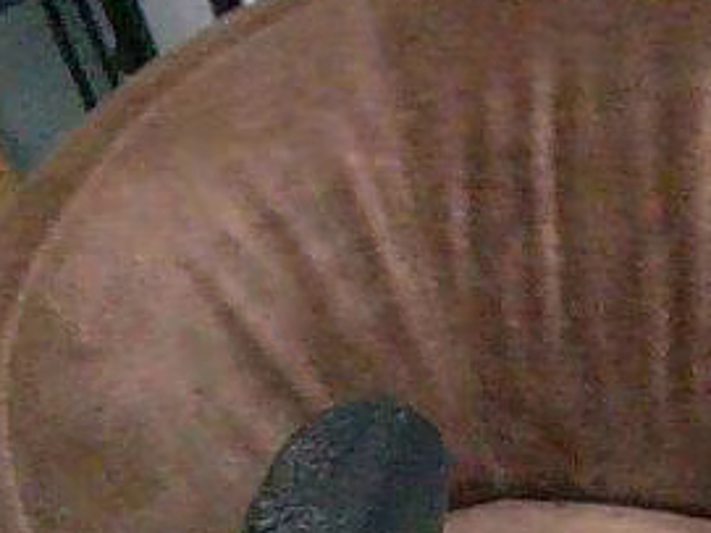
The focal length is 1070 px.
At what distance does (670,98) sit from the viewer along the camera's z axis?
23.99 inches

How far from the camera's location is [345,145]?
2.269 feet

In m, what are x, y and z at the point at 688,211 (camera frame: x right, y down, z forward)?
(0.193, -0.033, 0.606)

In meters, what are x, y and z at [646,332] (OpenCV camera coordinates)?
(0.176, 0.039, 0.631)

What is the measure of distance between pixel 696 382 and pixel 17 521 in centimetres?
41.3

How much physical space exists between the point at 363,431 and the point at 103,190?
0.607m

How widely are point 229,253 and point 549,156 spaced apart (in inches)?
8.05

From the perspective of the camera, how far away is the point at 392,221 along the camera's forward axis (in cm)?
69.0

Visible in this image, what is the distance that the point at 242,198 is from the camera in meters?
0.688

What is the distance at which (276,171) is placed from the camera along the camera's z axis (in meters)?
0.691

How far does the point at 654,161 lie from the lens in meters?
0.616

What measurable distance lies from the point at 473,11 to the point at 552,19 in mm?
52

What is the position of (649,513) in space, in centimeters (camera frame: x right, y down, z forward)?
(19.6, 16.4, 68.8)

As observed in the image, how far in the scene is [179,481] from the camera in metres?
0.680

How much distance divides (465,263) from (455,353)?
61 mm

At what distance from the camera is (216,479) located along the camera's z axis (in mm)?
689

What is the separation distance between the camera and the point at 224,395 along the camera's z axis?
685mm

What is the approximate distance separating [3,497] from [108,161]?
8.25 inches
